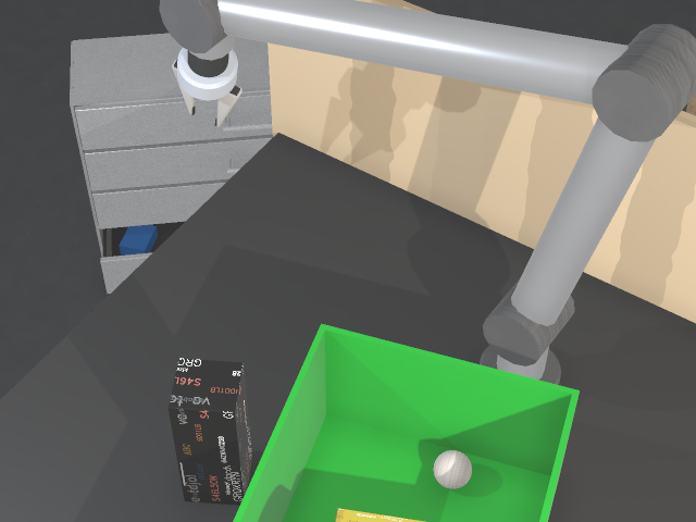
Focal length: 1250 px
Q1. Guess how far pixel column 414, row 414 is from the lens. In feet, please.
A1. 4.9 feet

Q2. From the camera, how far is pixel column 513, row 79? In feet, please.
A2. 3.9 feet

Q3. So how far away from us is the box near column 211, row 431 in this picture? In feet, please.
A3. 4.4 feet

